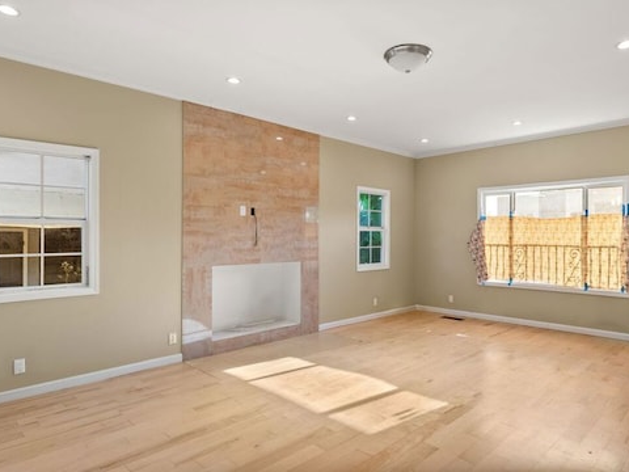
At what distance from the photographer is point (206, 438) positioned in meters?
2.92

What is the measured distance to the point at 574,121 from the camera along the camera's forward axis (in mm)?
5144

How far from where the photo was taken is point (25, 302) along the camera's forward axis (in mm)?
3782

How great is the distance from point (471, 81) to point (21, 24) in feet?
12.3

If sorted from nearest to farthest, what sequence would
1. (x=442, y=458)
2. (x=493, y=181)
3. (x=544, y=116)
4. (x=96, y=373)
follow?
(x=442, y=458)
(x=96, y=373)
(x=544, y=116)
(x=493, y=181)

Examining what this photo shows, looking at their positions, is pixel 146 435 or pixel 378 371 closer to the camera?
pixel 146 435

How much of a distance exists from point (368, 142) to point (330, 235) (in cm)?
171

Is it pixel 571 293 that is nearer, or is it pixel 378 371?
pixel 378 371

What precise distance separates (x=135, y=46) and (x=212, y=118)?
148cm

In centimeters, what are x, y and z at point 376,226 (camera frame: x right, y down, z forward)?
(111, -17, 712)

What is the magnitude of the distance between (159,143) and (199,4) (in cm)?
203

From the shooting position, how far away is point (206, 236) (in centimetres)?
491

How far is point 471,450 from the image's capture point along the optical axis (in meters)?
2.61

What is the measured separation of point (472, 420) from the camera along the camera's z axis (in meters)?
3.03

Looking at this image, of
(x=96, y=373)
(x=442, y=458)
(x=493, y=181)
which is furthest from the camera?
(x=493, y=181)

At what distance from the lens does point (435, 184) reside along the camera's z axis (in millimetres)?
7323

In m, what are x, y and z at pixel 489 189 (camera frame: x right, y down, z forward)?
(2.90, -0.77, 6.55)

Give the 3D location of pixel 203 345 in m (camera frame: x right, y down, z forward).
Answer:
(-1.26, 1.26, 4.88)

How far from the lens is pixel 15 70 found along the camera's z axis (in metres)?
3.75

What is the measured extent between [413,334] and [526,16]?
4.17 m

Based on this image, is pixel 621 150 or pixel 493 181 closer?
pixel 621 150

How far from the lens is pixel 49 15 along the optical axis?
305 cm

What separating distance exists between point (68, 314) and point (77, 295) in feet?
0.58
